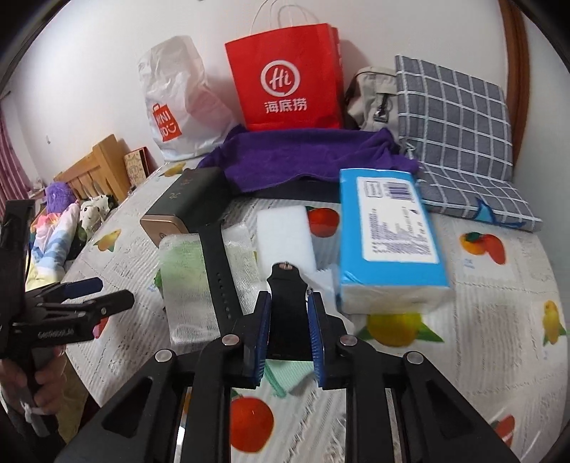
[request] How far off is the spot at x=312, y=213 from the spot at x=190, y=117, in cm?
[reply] 36.3 centimetres
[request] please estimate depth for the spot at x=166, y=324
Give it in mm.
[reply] 201 millimetres
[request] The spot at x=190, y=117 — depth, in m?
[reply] 0.395 metres
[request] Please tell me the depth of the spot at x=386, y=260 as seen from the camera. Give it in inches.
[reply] 6.1 inches
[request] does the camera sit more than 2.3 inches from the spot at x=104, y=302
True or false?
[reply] True
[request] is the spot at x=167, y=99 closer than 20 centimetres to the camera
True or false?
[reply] False
